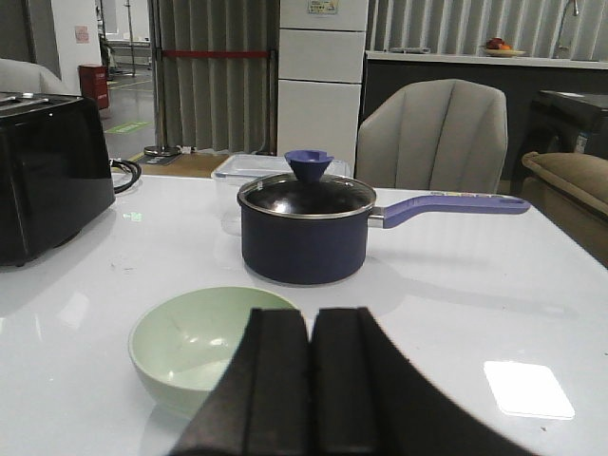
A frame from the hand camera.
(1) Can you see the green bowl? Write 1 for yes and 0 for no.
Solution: 1
